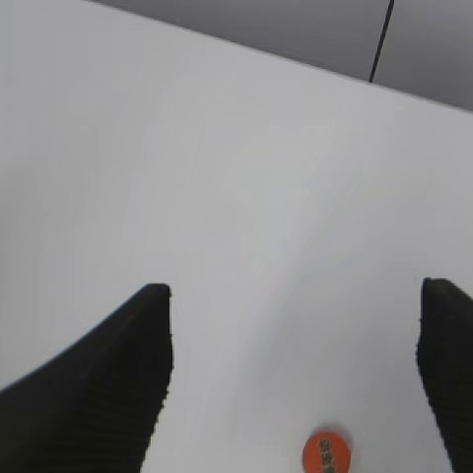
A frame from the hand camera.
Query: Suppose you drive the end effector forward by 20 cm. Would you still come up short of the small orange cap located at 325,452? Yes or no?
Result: No.
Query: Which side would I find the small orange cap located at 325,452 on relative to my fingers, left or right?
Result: The side of the gripper that the small orange cap located at 325,452 is on is the right.
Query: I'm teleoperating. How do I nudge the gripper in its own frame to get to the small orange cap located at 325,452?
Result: In the end effector's own frame, reaching the small orange cap located at 325,452 takes a move of 1.8 cm right, 18.3 cm down and 11.3 cm forward.
